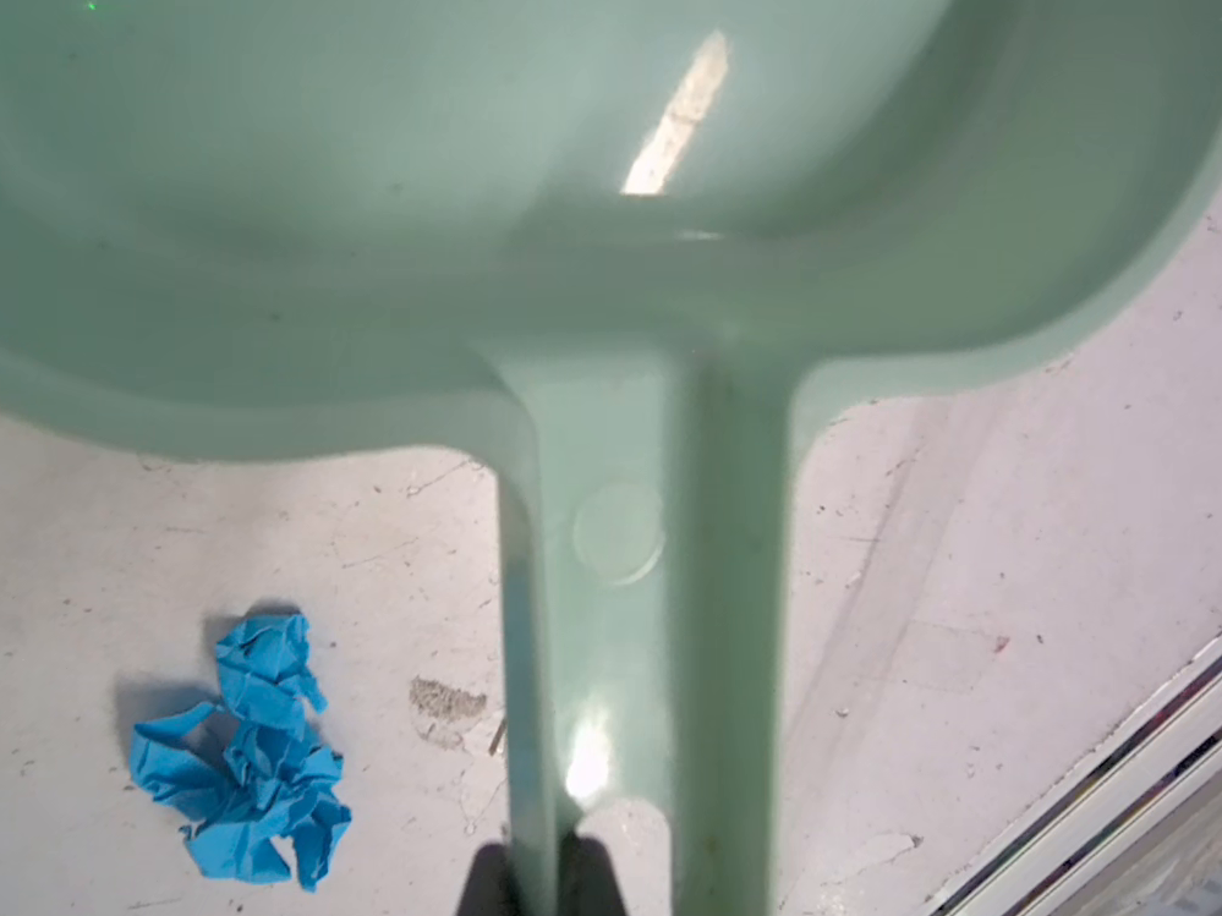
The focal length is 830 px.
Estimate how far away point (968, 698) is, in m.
0.224
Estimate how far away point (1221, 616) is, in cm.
22.9
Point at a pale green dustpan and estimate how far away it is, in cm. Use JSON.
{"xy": [570, 91], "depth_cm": 10.5}
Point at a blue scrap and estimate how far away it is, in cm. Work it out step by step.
Pixel: (261, 799)
Edges: (143, 789), (324, 742)
Span in the image = √((324 - 143)² + (789 - 742)²) = 187 px
True span ≈ 3.9 cm
Depth = focal length · true span / span in the image = 830 · 3.9 / 187 = 17.3 cm
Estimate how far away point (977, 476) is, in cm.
18.8
